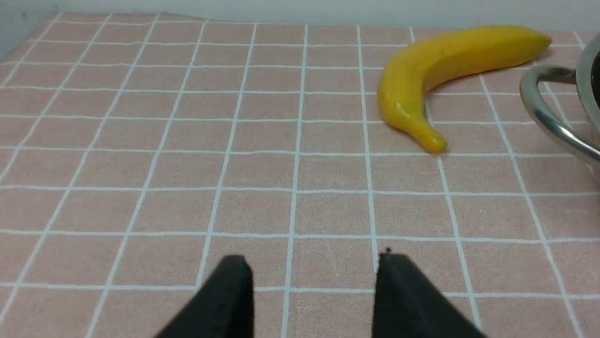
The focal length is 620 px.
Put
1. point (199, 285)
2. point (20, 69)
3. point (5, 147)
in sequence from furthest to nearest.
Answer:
point (20, 69) > point (5, 147) > point (199, 285)

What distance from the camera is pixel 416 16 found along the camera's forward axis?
1.808ft

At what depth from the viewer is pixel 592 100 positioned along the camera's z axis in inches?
12.54

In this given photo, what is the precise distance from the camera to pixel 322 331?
0.953 ft

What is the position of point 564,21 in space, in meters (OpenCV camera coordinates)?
(0.236, -0.132, 0.548)

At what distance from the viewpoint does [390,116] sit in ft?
1.348

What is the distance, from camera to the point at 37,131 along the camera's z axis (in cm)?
41.7

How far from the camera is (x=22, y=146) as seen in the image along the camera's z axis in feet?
1.322

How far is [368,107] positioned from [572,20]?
0.788 ft

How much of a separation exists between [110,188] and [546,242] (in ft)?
0.822

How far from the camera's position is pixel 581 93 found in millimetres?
326

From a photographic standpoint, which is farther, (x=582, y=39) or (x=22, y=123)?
(x=582, y=39)

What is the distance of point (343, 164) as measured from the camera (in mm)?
388

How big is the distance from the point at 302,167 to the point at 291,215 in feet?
0.145

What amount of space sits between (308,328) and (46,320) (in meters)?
0.124

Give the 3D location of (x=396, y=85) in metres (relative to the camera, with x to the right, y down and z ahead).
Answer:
(0.066, -0.058, 0.423)

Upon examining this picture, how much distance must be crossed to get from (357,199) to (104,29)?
30.3cm

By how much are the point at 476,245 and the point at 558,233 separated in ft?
0.154

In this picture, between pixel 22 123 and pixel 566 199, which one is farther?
pixel 22 123

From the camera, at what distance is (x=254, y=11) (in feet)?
1.822

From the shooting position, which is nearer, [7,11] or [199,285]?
[199,285]

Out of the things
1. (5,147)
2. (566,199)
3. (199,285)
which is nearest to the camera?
(199,285)

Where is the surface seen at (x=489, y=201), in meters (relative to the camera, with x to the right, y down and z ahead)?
(0.110, 0.019, 0.359)
